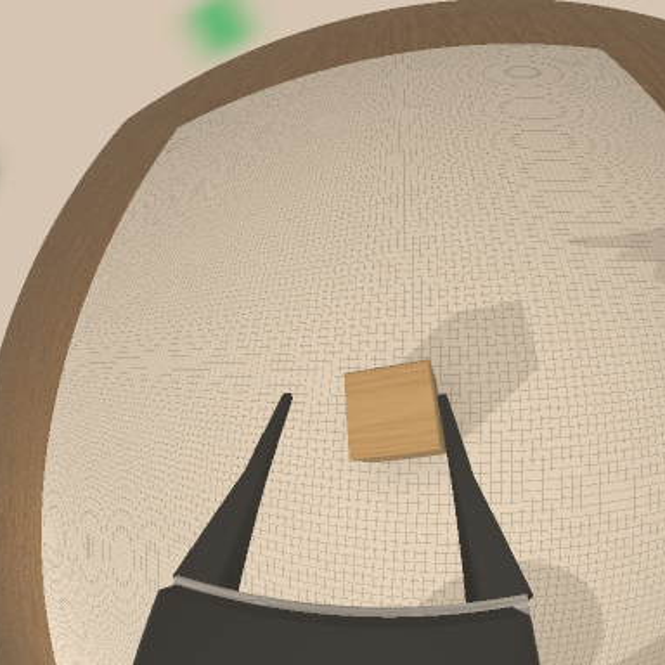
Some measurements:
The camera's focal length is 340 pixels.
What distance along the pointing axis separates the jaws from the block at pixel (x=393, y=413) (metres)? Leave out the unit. 0.05
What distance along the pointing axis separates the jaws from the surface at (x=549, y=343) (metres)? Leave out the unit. 0.12
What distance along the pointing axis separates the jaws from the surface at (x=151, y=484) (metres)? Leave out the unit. 0.07
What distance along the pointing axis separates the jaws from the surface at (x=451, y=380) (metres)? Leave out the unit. 0.11
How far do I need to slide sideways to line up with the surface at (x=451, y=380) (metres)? right by 0.07
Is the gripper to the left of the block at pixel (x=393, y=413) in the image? Yes.
